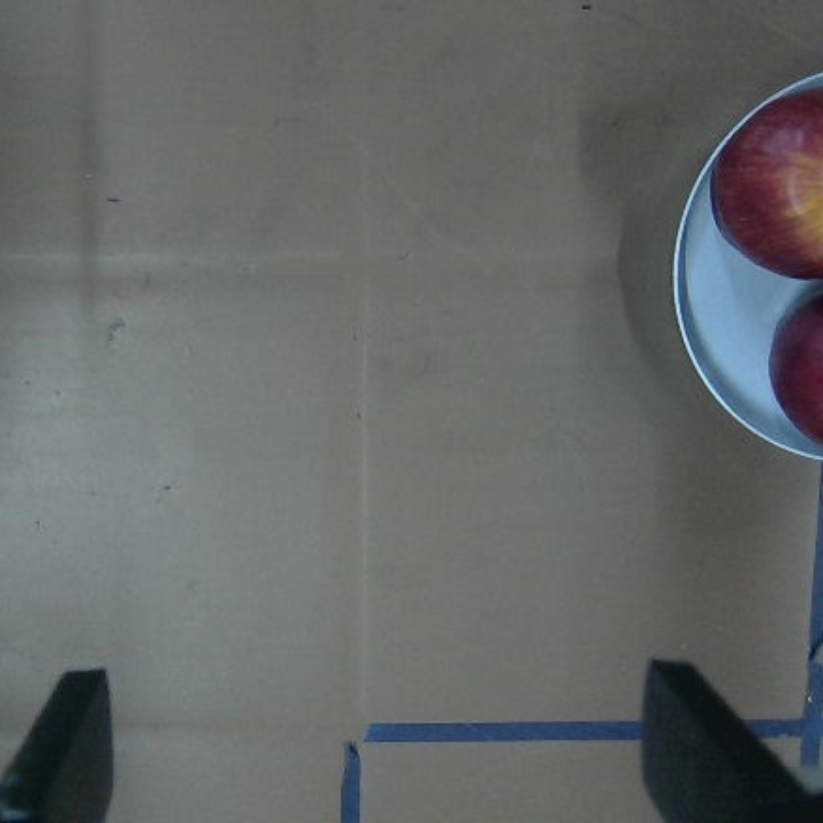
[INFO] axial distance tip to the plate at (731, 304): 26.4 cm
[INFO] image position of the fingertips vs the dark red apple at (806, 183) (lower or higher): lower
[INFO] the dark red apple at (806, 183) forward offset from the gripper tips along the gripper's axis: 20.4 cm
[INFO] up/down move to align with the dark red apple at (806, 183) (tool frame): 11.4 cm up
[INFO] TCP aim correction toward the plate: 18.7 cm right; 6.4 cm up
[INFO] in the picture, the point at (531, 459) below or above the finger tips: above
